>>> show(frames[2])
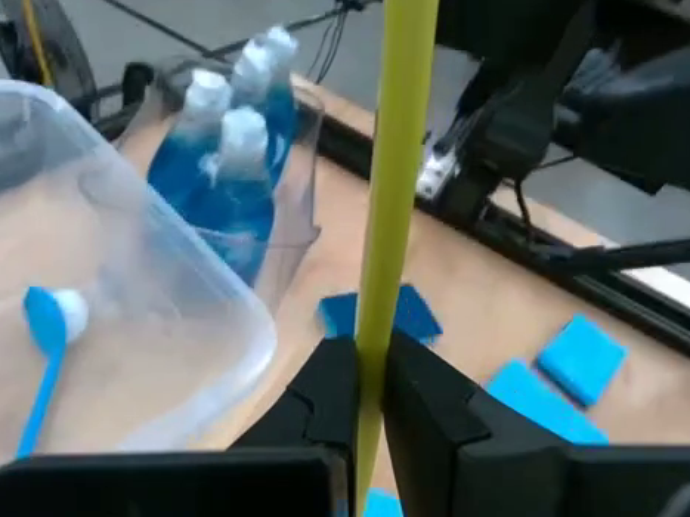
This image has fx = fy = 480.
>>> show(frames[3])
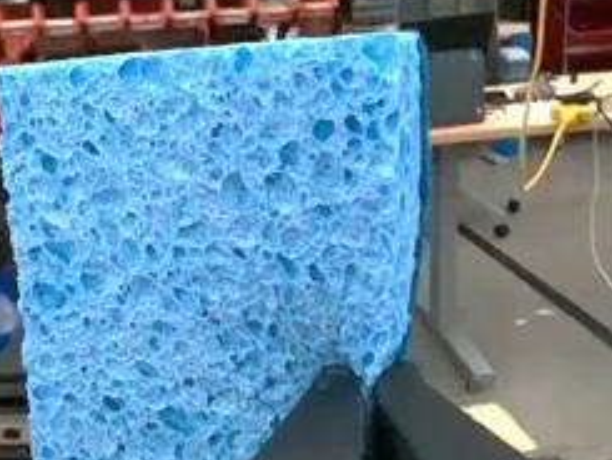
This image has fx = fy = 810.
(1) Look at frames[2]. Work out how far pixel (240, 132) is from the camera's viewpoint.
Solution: roughly 0.302 m
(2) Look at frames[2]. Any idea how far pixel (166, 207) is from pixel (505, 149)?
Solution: roughly 0.402 m
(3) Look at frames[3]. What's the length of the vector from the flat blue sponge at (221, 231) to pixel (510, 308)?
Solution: roughly 2.858 m
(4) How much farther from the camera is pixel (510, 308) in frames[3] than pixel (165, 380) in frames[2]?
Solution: 2.522 m
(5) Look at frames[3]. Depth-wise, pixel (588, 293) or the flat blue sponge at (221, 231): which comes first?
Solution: the flat blue sponge at (221, 231)
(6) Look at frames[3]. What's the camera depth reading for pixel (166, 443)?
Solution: roughly 0.111 m
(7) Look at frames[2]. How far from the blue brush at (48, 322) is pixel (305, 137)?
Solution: roughly 0.303 m
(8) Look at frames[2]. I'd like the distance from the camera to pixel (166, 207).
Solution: roughly 0.254 m
